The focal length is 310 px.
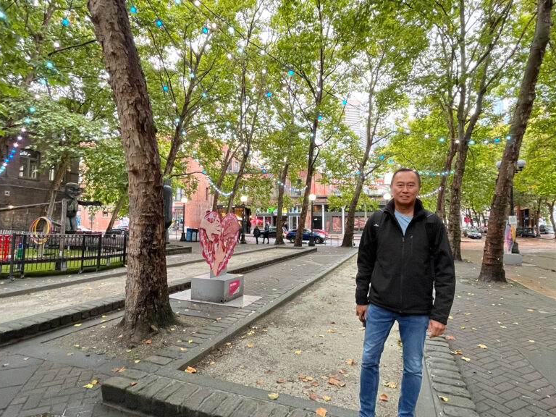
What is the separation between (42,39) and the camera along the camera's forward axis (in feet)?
37.4

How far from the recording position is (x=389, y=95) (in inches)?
519

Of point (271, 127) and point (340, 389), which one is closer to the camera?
point (340, 389)

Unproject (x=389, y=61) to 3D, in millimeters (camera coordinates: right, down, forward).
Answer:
(5203, -6858, 14157)

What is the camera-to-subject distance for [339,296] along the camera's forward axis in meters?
6.84

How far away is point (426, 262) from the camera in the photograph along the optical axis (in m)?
2.28

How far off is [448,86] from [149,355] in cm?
1142

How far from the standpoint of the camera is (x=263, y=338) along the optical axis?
4258 mm

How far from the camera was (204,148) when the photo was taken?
22.1 meters

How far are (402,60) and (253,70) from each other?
8.57 m

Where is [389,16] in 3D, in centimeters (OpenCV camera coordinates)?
(344, -587, 929)

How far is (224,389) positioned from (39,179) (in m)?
24.7

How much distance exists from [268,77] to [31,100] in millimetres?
10570

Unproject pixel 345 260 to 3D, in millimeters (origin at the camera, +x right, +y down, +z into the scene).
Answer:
(3027, 2325, 13550)

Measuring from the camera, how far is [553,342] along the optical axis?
4.03 meters

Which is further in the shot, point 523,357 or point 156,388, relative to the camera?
point 523,357

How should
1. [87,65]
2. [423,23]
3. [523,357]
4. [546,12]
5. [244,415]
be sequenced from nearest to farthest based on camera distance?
[244,415] → [523,357] → [546,12] → [423,23] → [87,65]

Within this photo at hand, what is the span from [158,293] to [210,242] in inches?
79.1

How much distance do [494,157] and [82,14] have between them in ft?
103

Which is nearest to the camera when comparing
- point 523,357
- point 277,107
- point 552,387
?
point 552,387

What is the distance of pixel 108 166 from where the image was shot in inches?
607

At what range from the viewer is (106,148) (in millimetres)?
14519

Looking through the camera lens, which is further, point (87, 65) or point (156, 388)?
point (87, 65)
